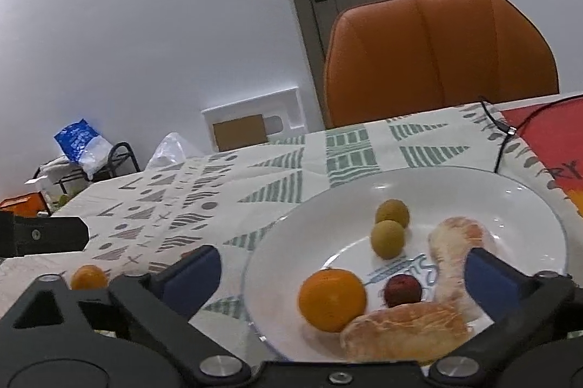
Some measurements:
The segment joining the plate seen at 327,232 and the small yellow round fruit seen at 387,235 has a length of 53 millimetres.
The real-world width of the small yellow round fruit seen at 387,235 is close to 25 millimetres.
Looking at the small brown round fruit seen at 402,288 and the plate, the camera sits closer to the small brown round fruit.
